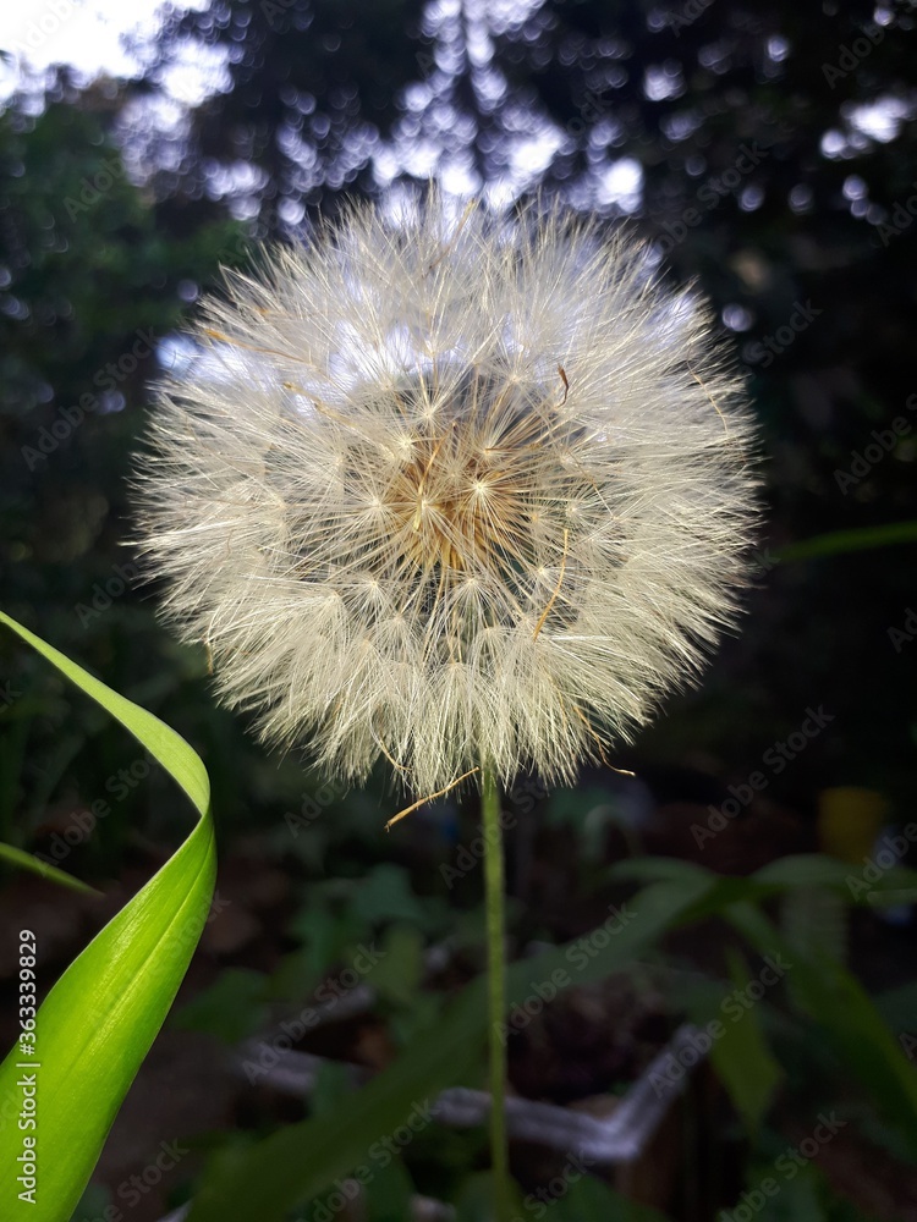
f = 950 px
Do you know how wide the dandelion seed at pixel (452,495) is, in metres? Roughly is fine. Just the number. 0.04
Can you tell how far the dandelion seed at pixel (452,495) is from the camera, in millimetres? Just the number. 68
